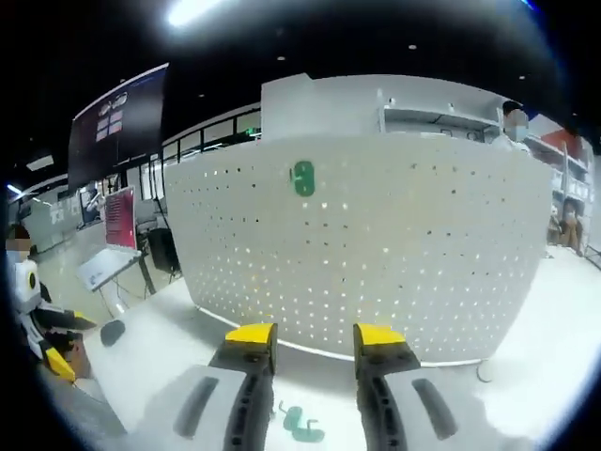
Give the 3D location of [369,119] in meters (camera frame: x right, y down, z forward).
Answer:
(0.762, -1.487, 2.293)

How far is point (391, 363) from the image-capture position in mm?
64

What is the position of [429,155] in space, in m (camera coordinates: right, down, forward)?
(0.130, -0.084, 0.182)

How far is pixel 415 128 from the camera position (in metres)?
2.03

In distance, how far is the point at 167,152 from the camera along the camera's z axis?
4395mm

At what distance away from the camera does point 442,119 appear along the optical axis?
66.66 inches

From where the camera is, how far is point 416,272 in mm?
225

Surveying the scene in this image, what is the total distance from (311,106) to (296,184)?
272.2 cm

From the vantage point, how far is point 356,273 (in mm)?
253

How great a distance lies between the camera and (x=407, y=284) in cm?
23.3

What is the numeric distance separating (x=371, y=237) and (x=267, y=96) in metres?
3.15

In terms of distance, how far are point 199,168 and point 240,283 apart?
21.9 cm

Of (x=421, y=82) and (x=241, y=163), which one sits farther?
(x=421, y=82)

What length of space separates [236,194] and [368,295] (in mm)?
241

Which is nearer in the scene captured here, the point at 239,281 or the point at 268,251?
the point at 268,251

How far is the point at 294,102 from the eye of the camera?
95.58 inches

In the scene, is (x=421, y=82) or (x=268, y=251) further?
(x=421, y=82)
